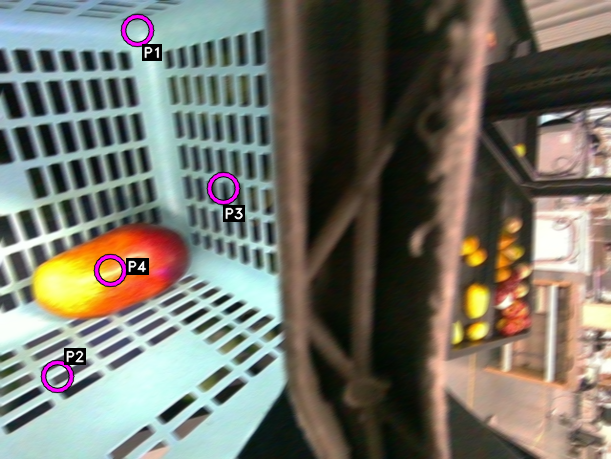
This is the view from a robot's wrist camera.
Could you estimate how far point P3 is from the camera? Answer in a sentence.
It's about 30.6 cm away.

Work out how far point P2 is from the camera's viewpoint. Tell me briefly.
24.7 cm from the camera.

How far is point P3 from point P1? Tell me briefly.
Straight line: 13.3 cm.

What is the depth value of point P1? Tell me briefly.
28.2 cm or so.

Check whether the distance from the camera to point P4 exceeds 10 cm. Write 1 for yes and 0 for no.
1

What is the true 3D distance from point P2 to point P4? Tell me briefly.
Around 7.5 cm, point to point.

